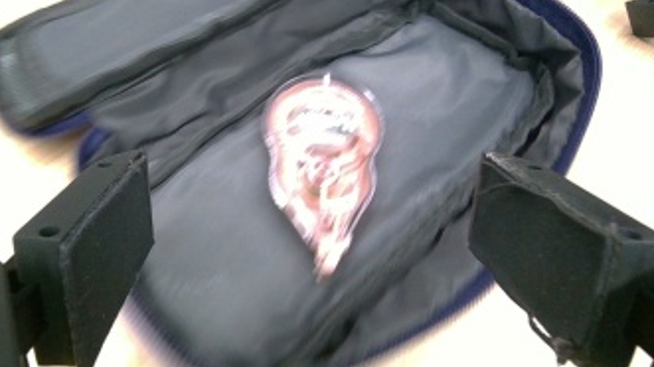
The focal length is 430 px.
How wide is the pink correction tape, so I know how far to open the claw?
I'd estimate 4.5 centimetres.

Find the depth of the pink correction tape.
Its depth is about 19.6 centimetres.

